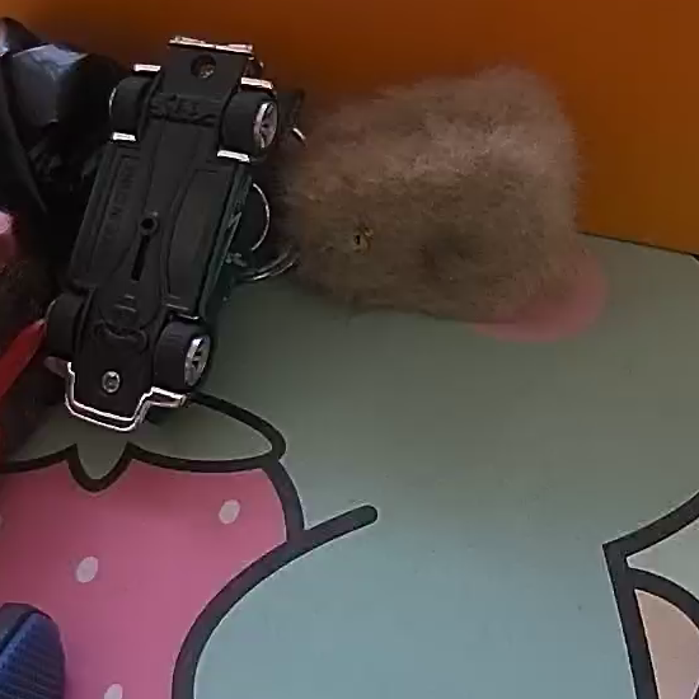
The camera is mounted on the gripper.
Input: Swinging the camera to the left, is the black toy car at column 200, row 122 lost from view later or earlier than the middle of the current shot?
Output: later
Input: If tape were laid horizontally from the left edge of the picture, which would it reach using less tape, the brown fur ball or the black toy car?
Output: the black toy car
